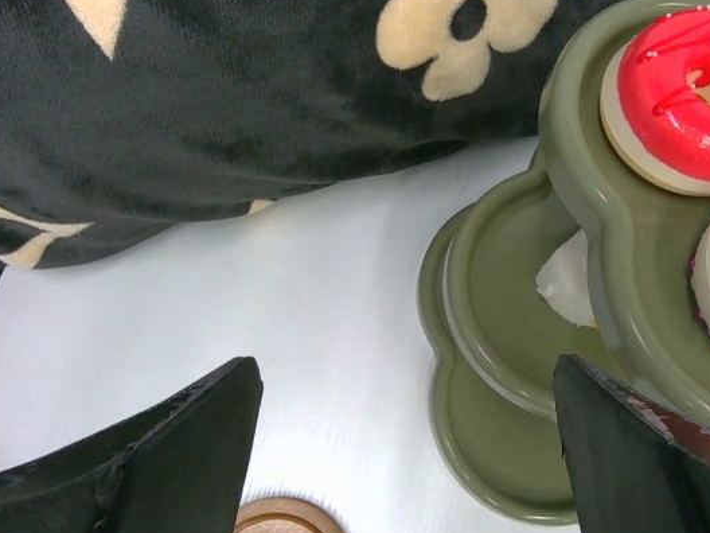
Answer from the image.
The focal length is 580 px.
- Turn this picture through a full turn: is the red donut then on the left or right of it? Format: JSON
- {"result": "right"}
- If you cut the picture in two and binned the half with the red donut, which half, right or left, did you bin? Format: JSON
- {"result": "right"}
